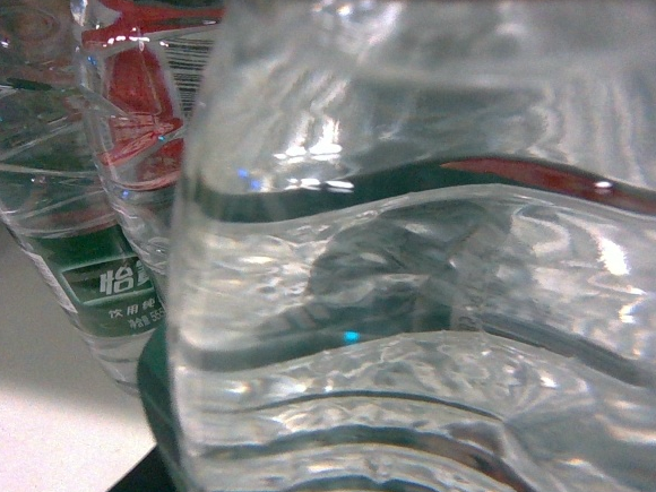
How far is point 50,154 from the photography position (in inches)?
5.42

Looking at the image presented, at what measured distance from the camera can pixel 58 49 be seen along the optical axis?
0.13m

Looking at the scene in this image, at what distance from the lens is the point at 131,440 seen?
21.4 cm

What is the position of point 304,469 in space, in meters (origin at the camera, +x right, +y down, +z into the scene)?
(-0.005, 0.046, 0.092)

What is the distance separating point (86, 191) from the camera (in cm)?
14.4

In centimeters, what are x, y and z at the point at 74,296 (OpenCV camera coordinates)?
(-9.5, 1.9, 17.0)

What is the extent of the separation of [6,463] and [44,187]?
0.493 feet

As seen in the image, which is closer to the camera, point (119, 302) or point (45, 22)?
point (45, 22)

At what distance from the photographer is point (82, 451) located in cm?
21.2

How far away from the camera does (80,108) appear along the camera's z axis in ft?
0.42

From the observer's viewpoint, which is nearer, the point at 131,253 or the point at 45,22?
the point at 45,22

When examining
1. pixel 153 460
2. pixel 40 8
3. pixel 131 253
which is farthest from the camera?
pixel 131 253

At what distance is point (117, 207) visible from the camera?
130mm

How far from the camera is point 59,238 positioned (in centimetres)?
15.3

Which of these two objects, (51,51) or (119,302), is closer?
(51,51)

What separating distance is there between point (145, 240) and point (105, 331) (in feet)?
0.25

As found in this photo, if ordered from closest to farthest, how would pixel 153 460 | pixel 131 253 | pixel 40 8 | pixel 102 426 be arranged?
pixel 153 460 < pixel 40 8 < pixel 131 253 < pixel 102 426

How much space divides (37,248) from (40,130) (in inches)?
1.74

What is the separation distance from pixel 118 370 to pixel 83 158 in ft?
0.36

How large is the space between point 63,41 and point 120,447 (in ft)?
0.58

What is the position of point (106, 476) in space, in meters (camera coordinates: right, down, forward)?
(-0.100, 0.105, 0.203)

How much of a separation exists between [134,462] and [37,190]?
133mm

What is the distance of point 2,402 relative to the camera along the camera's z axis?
0.23 meters
